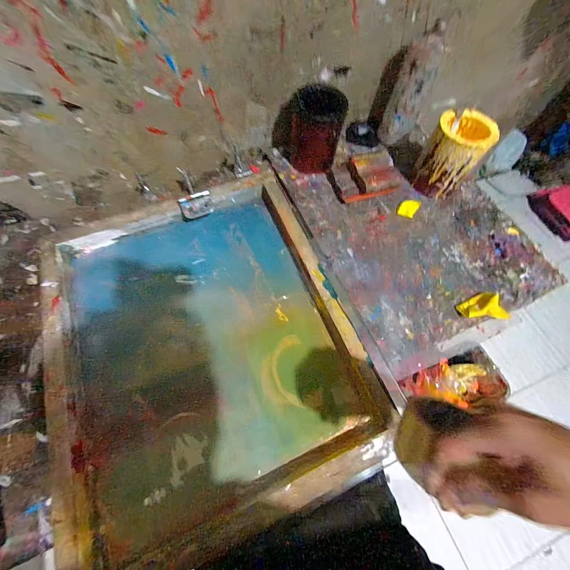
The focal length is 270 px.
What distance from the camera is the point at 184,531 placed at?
348mm

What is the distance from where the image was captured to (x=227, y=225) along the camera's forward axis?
1.833 feet

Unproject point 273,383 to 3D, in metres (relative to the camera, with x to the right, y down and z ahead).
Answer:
(-0.020, 0.161, 0.440)

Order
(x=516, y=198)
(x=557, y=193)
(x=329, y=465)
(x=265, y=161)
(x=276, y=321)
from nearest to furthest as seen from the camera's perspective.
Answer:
(x=329, y=465)
(x=276, y=321)
(x=265, y=161)
(x=557, y=193)
(x=516, y=198)

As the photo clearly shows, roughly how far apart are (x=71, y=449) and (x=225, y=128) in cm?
61.9

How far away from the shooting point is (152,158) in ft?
1.885

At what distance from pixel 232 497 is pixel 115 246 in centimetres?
47.7

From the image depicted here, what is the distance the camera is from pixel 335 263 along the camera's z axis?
531mm

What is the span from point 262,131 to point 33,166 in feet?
1.500

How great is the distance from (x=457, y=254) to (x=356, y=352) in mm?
310

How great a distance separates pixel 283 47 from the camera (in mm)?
489

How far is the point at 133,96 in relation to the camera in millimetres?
470

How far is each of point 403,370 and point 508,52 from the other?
0.821m

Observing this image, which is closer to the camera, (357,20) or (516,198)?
(357,20)

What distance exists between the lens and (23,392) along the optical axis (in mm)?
414

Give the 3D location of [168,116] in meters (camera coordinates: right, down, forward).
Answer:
(-0.227, -0.326, 0.522)

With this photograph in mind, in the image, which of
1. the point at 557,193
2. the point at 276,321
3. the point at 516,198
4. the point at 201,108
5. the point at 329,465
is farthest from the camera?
the point at 516,198

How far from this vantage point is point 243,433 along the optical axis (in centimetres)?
40.7

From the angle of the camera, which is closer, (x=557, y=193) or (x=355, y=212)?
(x=355, y=212)

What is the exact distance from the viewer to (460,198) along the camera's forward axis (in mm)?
599

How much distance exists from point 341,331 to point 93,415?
385mm

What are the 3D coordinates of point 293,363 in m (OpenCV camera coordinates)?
(0.015, 0.132, 0.451)
